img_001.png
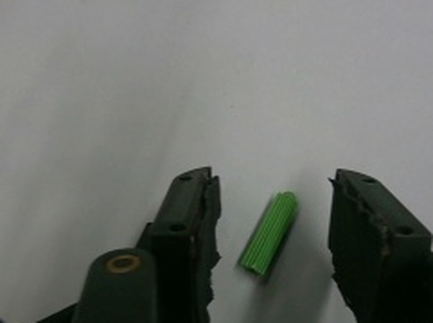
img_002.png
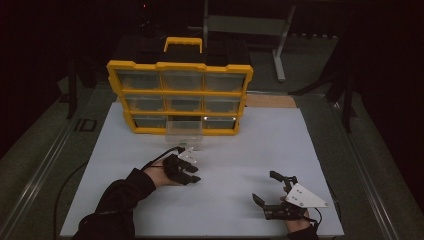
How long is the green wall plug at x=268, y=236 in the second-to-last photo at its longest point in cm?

2.6 cm

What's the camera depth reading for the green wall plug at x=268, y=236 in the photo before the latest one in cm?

11.1 cm

